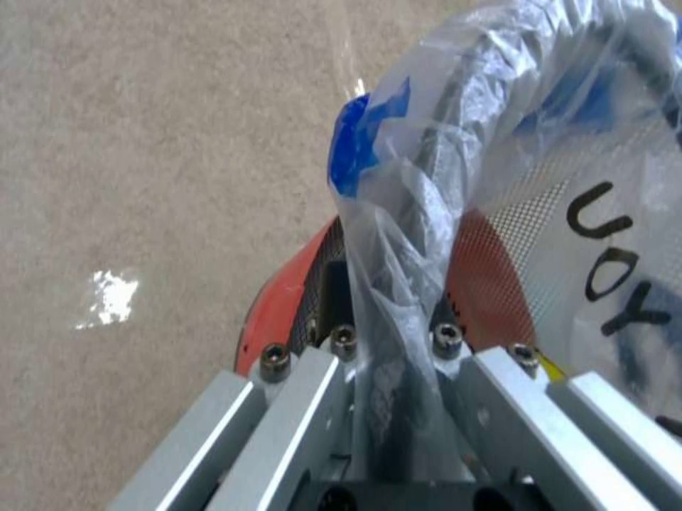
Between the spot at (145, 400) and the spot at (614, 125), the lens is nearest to the spot at (614, 125).
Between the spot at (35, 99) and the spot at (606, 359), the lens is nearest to the spot at (606, 359).
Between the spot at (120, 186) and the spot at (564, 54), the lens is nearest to the spot at (564, 54).
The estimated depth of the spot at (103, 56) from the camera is 398 mm.
